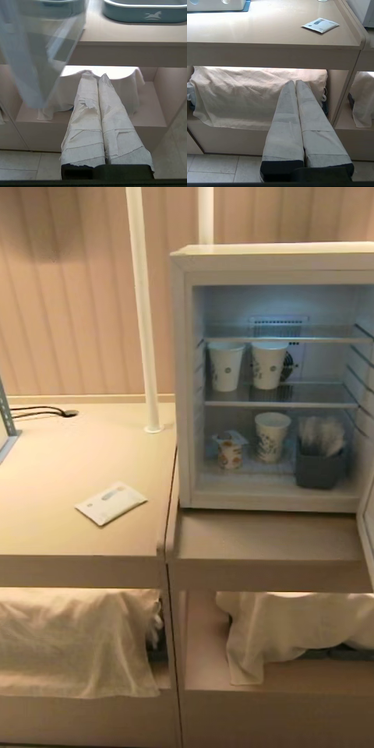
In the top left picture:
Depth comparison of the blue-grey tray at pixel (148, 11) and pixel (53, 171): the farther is pixel (53, 171).
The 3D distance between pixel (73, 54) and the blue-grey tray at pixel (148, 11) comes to 30.1 centimetres.
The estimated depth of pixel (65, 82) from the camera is 81.4 centimetres.
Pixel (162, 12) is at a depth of 59.6 centimetres.
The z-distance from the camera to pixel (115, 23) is 61.4 centimetres.
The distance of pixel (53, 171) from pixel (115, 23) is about 98.5 centimetres.
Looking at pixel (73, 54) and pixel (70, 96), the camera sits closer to pixel (73, 54).
